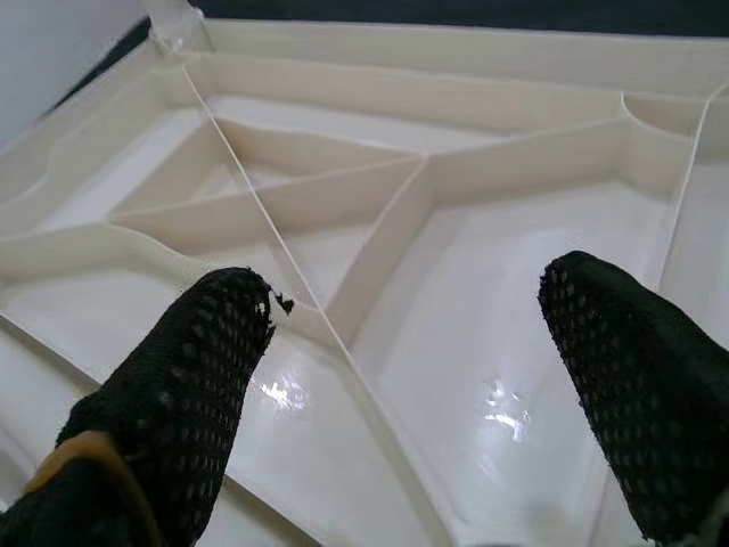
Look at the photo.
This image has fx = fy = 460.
The distance between the lens and the surface at (693, 359) is 2.4 inches.
Ranking the surface at (160, 16) and the surface at (324, 124) by depth, the farther comes out as the surface at (160, 16).
The surface at (550, 284) is more remote from the camera than the surface at (186, 418) by 1.2 inches.
Looking through the camera, the surface at (601, 312) is about 3.0 inches away.
The direct distance between the surface at (324, 124) and the surface at (601, 312) works out to 8.9 inches.
The distance from the camera to the surface at (603, 288) is 3.1 inches.
